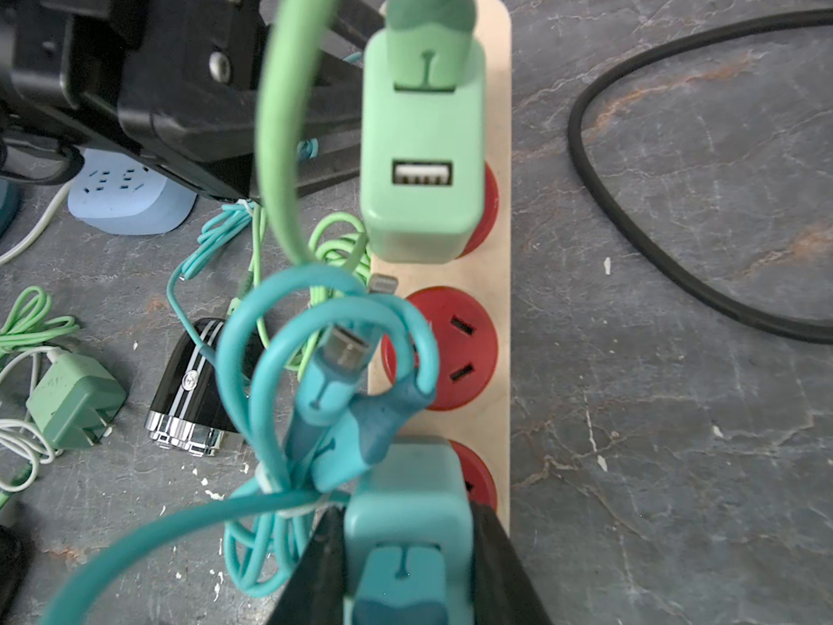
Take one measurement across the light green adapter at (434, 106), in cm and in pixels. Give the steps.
True size ≈ 2.5 cm
Edge pixels: (363, 105), (484, 107)
Apparent size = √((484 − 363)² + (107 − 105)²) = 121 px
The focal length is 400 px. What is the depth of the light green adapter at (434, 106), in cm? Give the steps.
Depth = focal length × true size ÷ apparent size = 400 × 2.5 ÷ 121 = 8.3 cm
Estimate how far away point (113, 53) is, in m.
0.107
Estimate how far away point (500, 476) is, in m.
0.116
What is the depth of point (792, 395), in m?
0.166
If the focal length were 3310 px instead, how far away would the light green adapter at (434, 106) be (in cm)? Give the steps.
Depth = focal length × true size ÷ apparent size = 3310 × 2.5 ÷ 121 = 68.4 cm
